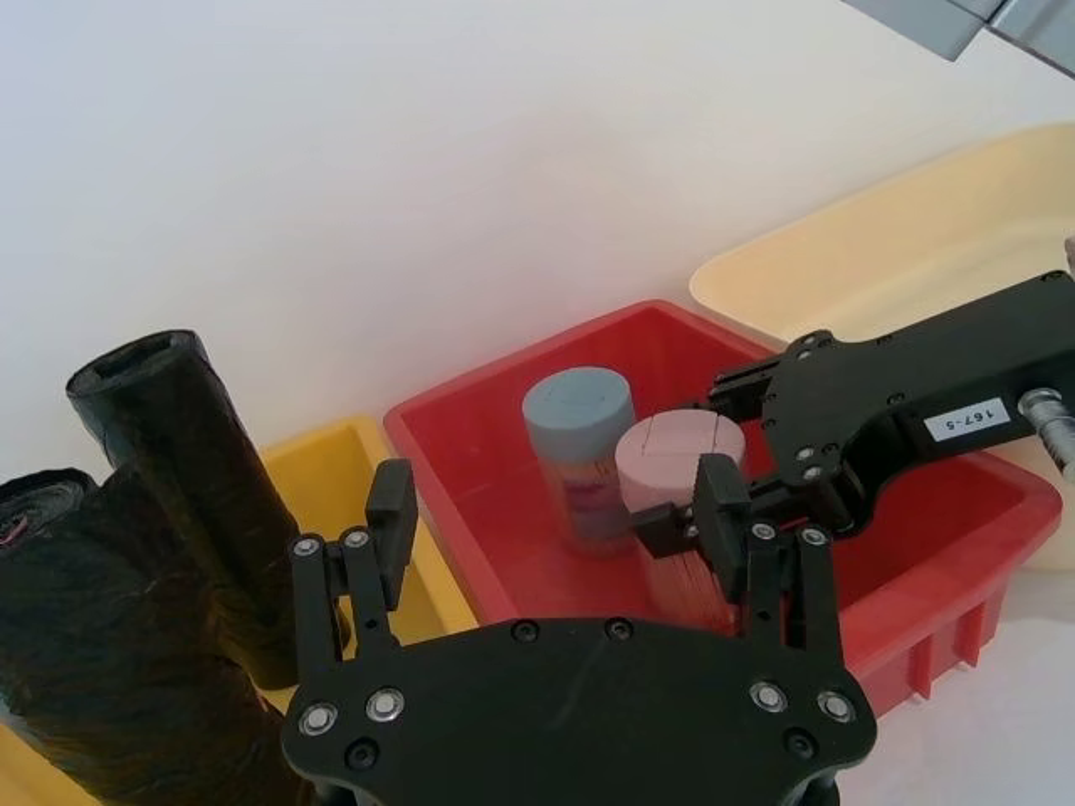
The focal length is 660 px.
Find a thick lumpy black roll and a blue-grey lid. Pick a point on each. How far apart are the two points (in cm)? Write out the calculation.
Thick lumpy black roll: pixel (121, 689), depth: about 16.5 cm
Blue-grey lid: pixel (580, 410), depth: about 29.8 cm
Difference in the image plane: about 14.2 cm
Depth difference = 29.8 - 16.5 = 13.3 cm
Straight-line distance = sqrt(difference in the image plane^2 + depth difference^2) = sqrt(14.2^2 + 13.3^2) = 19.5 cm
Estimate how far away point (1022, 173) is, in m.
0.506
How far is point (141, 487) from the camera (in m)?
0.168
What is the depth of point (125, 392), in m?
0.223
